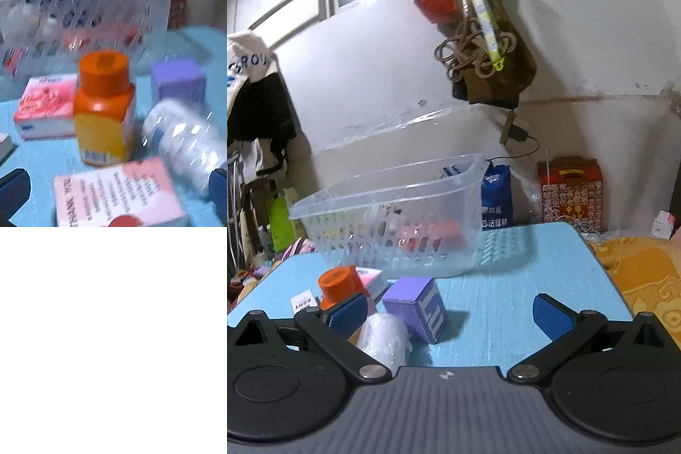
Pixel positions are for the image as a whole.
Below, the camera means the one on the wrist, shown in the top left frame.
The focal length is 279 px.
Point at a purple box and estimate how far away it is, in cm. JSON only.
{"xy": [179, 78], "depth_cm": 20.4}
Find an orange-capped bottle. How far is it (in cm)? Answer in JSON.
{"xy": [106, 112], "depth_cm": 17.0}
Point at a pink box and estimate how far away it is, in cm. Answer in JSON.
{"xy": [46, 110], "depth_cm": 22.3}
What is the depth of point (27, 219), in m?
0.168
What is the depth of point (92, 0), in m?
0.243
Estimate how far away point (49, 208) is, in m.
0.176
